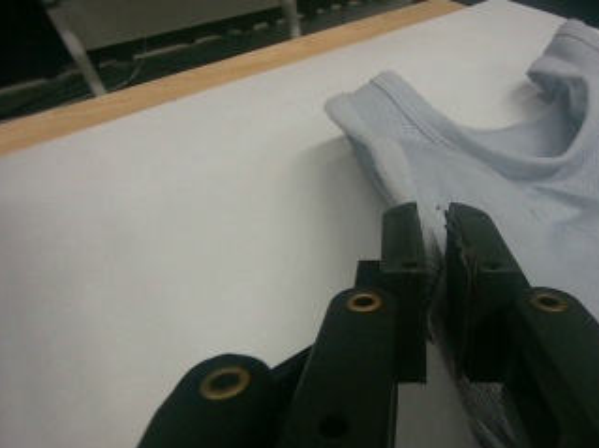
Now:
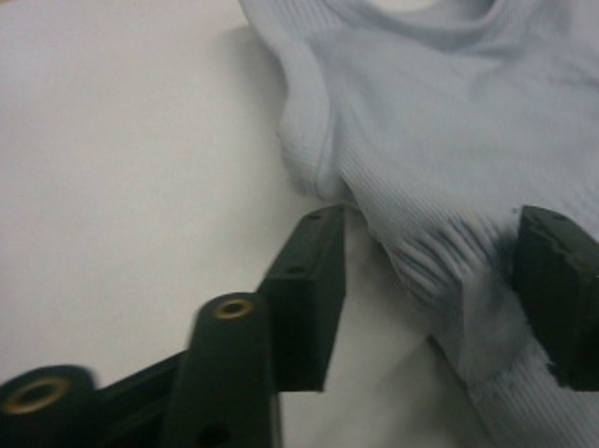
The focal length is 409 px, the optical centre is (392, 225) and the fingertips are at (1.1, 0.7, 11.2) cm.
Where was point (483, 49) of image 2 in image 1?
[560, 191]
